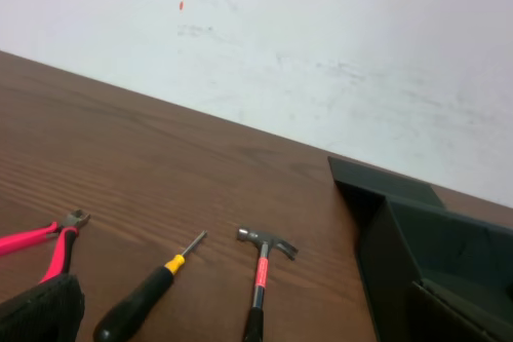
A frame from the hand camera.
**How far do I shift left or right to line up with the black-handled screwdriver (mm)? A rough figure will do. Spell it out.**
Left eighty-seven millimetres.

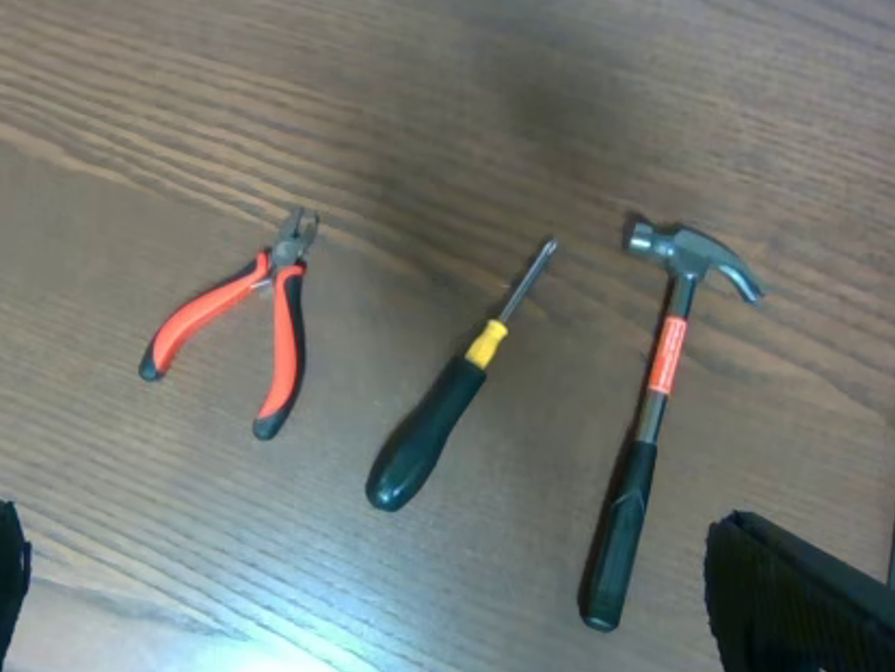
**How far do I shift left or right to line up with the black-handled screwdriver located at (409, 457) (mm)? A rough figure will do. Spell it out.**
Right nineteen millimetres.

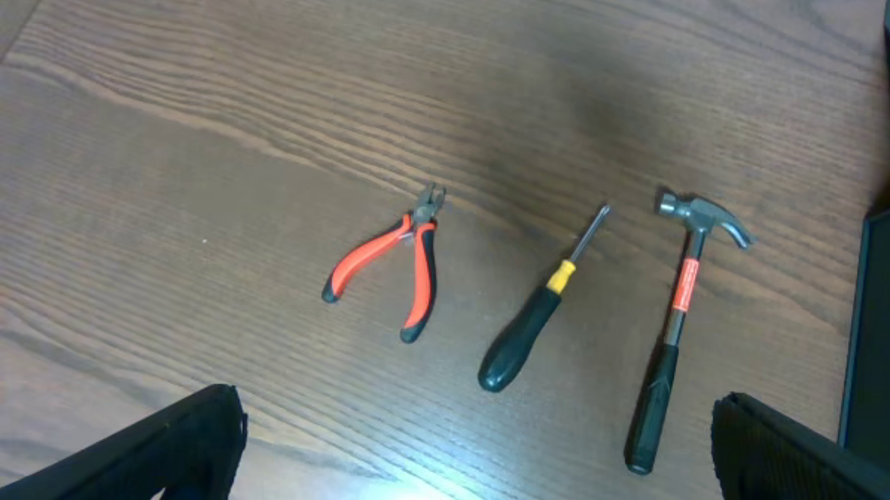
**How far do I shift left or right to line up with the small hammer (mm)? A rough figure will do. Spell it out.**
Right one hundred forty-seven millimetres.

